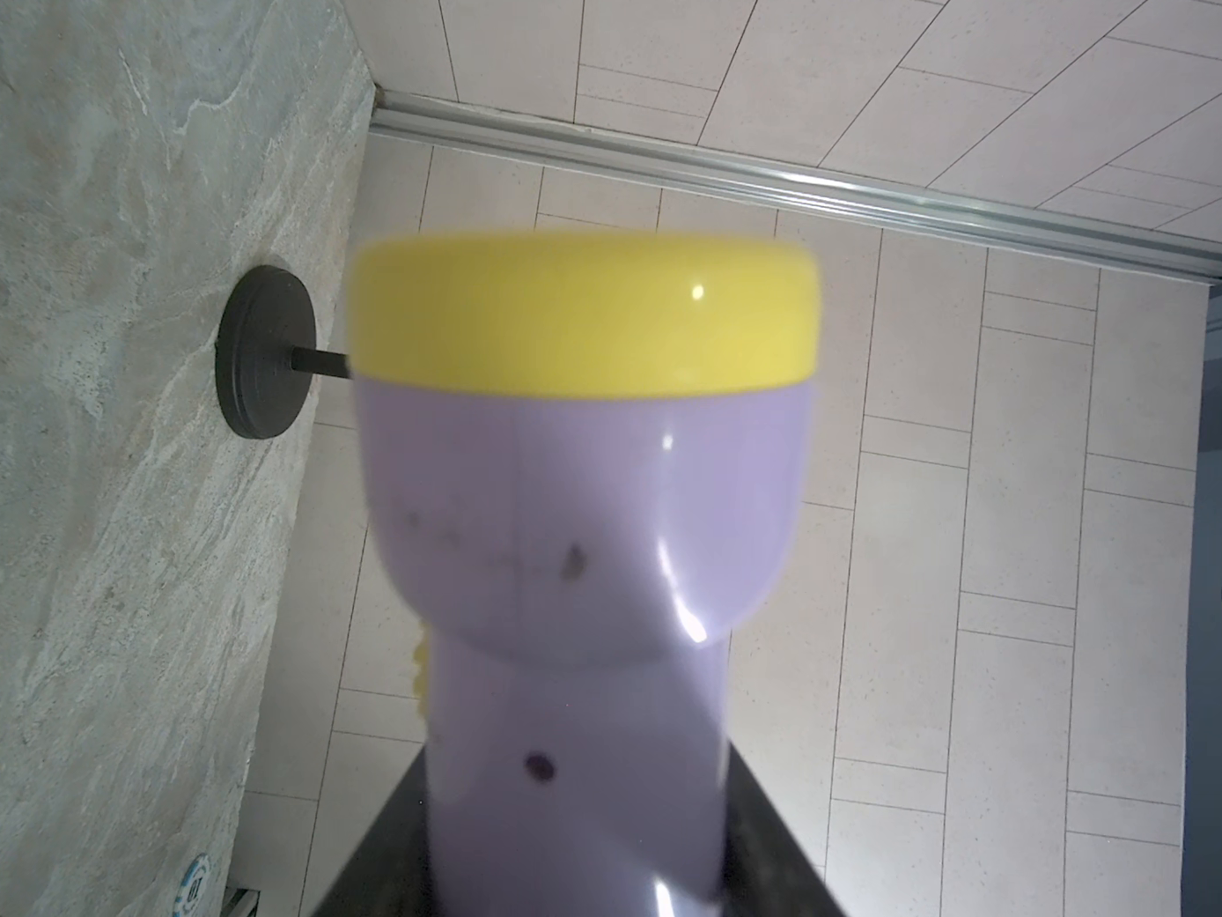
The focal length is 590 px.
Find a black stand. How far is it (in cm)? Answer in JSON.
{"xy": [269, 358], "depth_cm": 39.7}
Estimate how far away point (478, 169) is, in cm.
62.2
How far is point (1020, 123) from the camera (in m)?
0.52
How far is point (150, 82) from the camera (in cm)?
27.9
